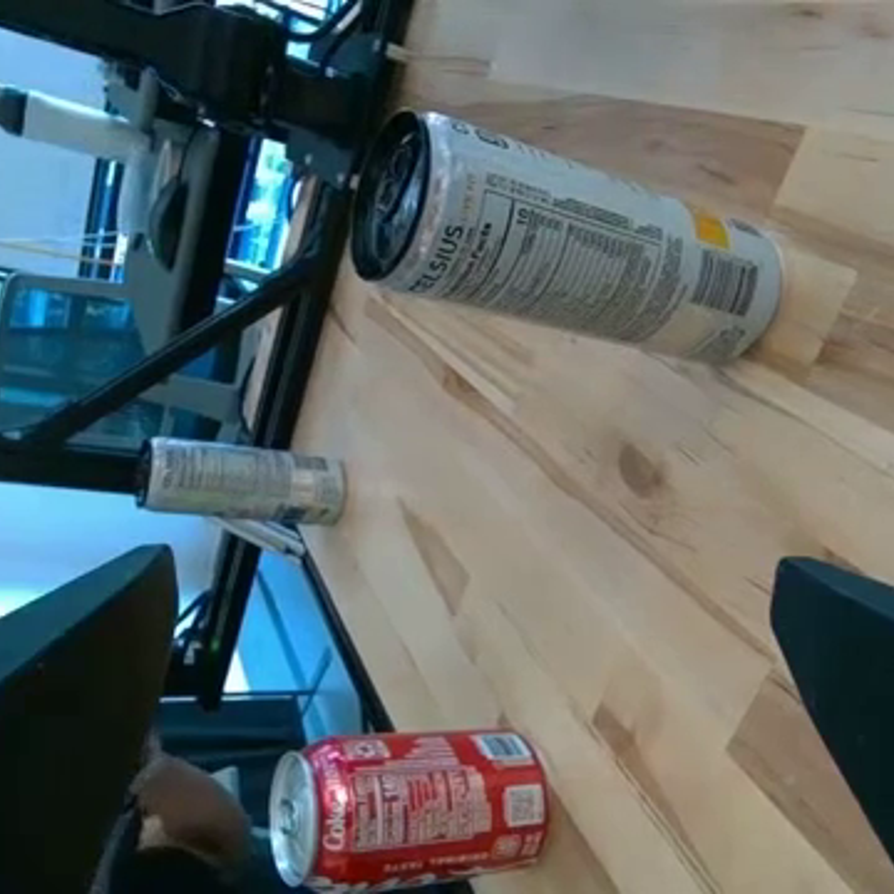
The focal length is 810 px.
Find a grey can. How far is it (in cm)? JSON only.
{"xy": [505, 232], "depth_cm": 25.0}
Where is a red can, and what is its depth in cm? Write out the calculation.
Pixel: (406, 808)
Endpoints: (270, 816), (543, 806)
Span in pixels = √((543 - 270)² + (816 - 806)²) = 273 px
Real span ≈ 12.8 cm
Distance from the camera = focal length · real span / span in pixels = 810 · 12.8 / 273 = 38.0 cm
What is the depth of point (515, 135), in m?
0.492
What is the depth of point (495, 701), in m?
0.441
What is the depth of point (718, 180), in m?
0.342
